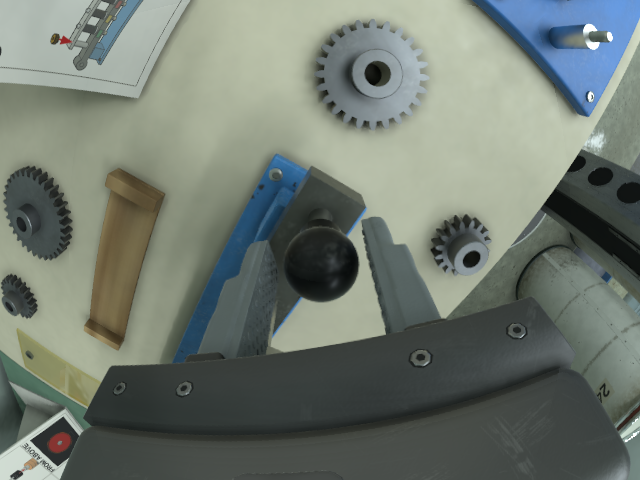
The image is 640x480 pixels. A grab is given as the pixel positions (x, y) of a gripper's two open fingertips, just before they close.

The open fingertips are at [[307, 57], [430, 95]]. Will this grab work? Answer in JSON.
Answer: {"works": true}

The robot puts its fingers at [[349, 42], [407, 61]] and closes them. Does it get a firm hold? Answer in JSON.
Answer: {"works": false, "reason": "too_narrow"}

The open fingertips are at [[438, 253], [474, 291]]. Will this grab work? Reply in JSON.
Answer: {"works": false, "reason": "finger_hits_object"}

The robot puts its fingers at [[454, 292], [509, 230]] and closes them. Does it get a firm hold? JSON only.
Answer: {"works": false, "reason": "misses"}

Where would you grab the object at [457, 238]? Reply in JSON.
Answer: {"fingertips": [[429, 275], [489, 210]]}

